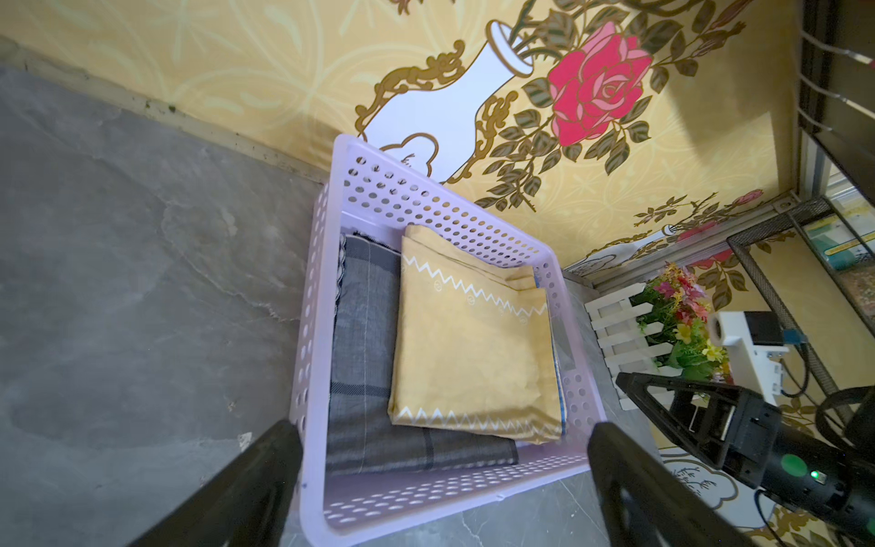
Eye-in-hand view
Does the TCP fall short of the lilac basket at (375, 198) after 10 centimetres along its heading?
yes

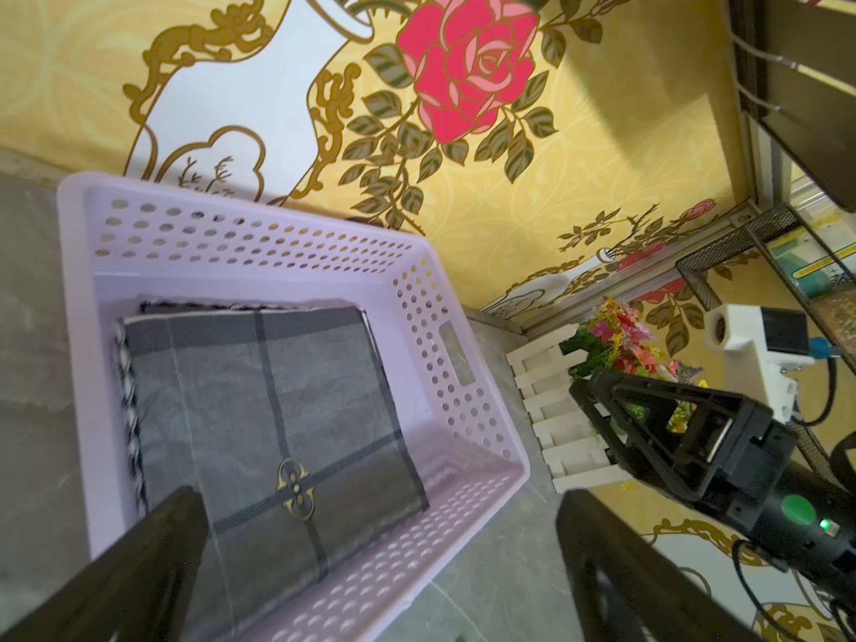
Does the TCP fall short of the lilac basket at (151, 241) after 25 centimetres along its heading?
no

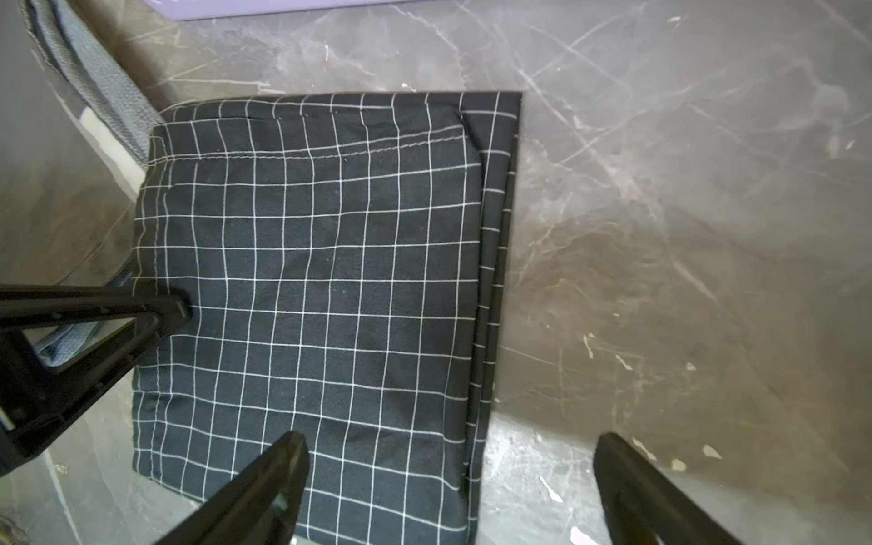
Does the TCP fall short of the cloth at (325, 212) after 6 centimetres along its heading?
yes

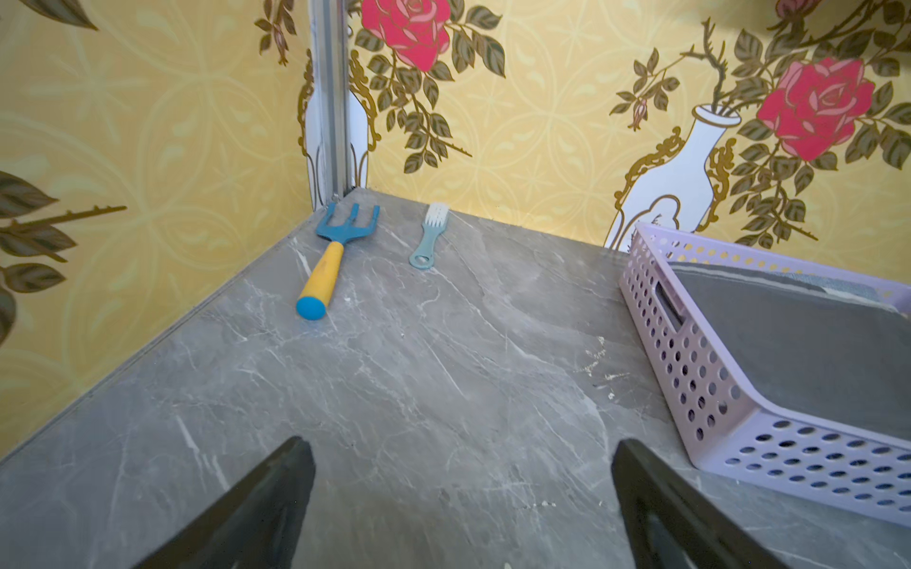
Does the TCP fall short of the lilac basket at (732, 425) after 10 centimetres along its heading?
no

